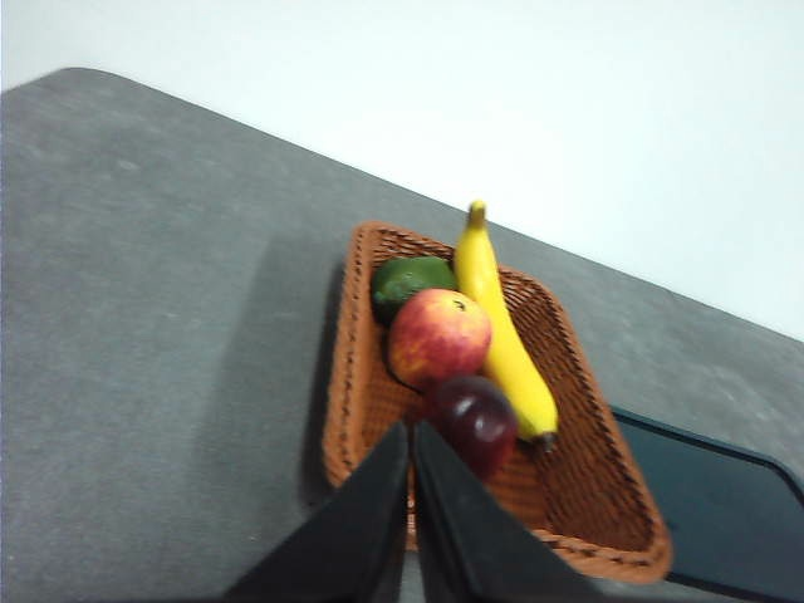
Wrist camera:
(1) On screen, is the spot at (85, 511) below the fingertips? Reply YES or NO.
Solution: YES.
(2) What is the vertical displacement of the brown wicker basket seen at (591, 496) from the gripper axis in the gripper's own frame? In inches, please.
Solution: Down by 6.4 inches.
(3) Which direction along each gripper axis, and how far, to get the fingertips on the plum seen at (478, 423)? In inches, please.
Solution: Right by 1.4 inches / down by 4.1 inches / forward by 6.7 inches.
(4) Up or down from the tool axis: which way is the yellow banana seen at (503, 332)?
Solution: Down.
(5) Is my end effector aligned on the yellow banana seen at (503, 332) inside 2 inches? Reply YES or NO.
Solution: NO.
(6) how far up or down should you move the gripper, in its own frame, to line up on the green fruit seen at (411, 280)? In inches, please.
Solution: Down by 2.5 inches.
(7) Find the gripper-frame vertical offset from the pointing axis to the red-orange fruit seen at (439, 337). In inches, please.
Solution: Down by 3.1 inches.
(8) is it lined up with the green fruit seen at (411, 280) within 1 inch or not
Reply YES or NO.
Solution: NO.
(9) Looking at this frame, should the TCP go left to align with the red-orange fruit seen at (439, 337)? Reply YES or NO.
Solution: NO.
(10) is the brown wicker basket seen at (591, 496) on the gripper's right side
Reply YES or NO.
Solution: YES.
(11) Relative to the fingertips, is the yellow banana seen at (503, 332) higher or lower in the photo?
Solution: Higher.
